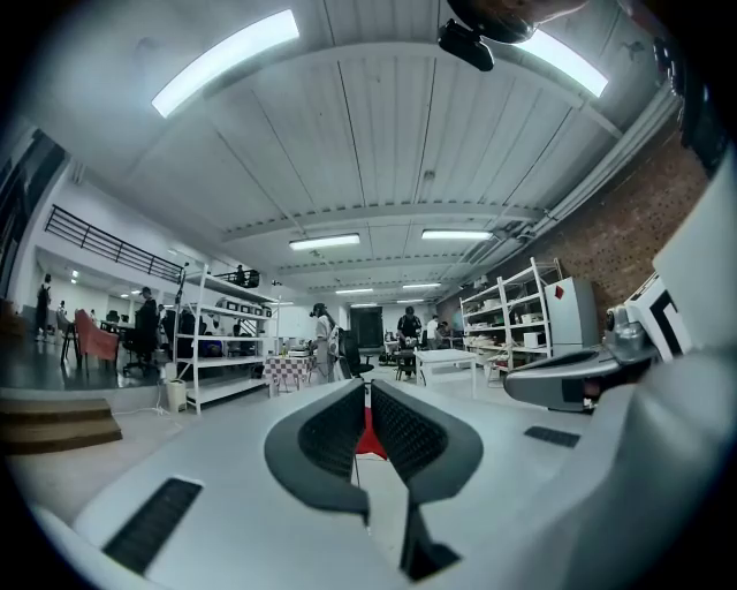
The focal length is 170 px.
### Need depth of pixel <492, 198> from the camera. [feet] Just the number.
7.1

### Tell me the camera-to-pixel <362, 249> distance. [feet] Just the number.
12.6

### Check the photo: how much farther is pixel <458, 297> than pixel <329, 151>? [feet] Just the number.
12.4

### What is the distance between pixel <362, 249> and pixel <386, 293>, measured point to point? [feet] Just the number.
7.4

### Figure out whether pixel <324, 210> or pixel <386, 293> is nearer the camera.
pixel <324, 210>

